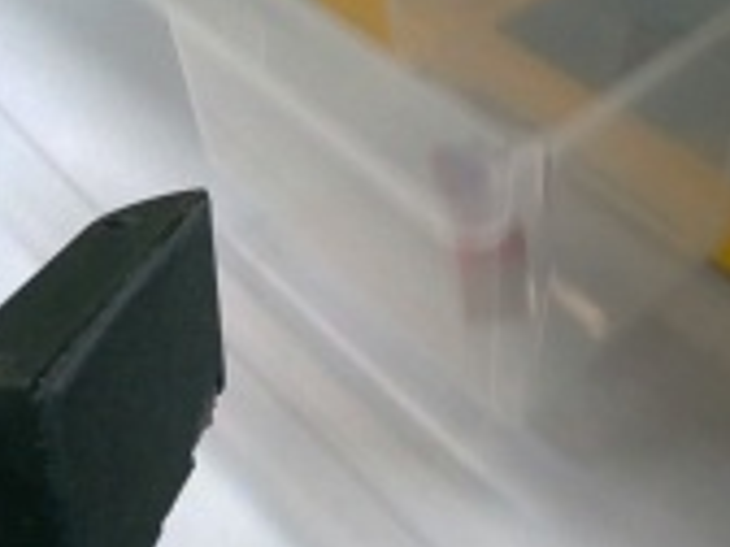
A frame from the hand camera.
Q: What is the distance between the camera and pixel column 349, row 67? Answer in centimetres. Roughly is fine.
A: Approx. 15 cm
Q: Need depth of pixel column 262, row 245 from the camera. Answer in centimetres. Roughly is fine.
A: Approx. 27 cm
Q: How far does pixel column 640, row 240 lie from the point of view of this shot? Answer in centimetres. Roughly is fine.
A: Approx. 18 cm
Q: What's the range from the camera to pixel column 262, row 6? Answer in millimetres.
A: Approx. 163 mm
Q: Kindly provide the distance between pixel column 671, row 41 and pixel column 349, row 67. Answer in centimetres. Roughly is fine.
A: Approx. 8 cm
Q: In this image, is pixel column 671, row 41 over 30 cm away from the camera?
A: No
